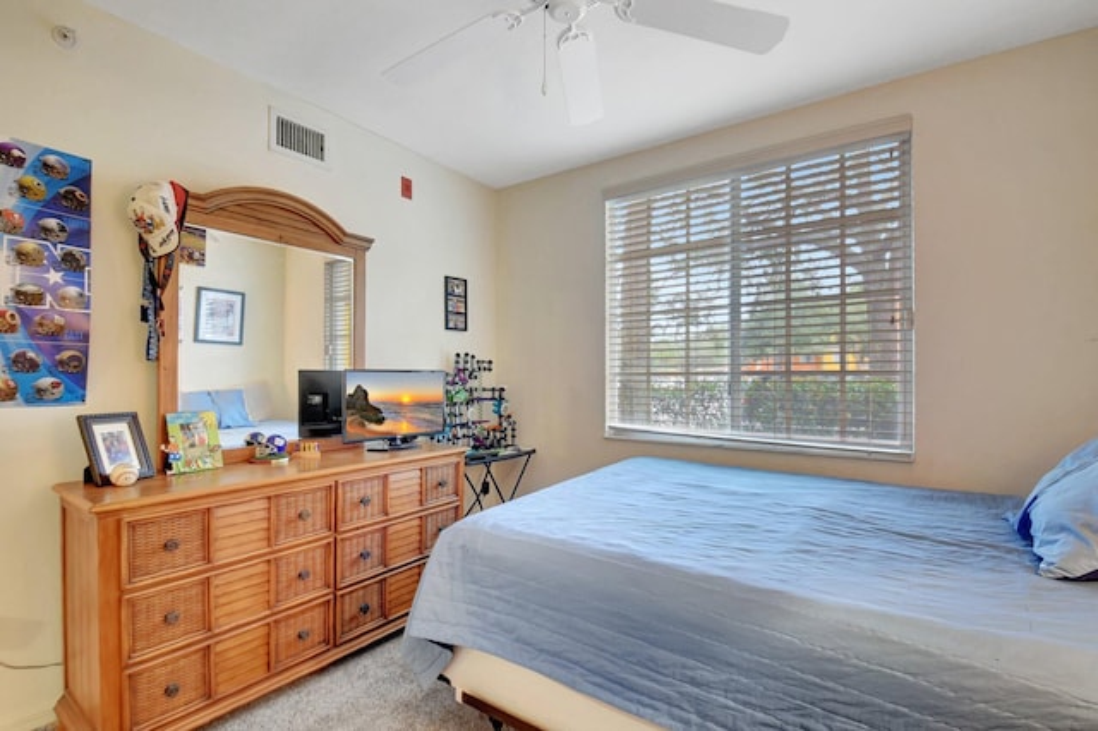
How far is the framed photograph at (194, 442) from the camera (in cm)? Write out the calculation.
Endpoints: (194, 411), (194, 472)
Actual span ≈ 24.8 cm
Span in pixels = 472 - 411 = 61 px
Focal length ≈ 490 px
Depth = focal length * actual span / span in pixels = 490 * 24.8 / 61 = 199.2 cm
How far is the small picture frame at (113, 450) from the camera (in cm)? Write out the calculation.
Endpoints: (91, 414), (109, 484)
Actual span ≈ 26.1 cm
Span in pixels = sqrt((109 - 91)^2 + (484 - 414)^2) = 72 px
Depth = focal length * actual span / span in pixels = 490 * 26.1 / 72 = 177.6 cm
